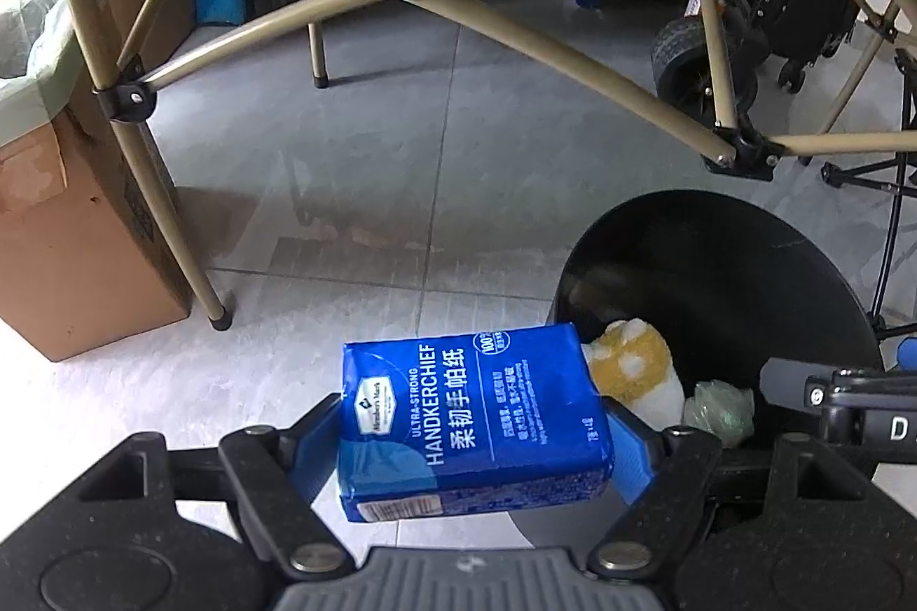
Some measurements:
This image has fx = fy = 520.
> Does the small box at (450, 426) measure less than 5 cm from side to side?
nope
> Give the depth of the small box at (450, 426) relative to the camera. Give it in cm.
12.8 cm
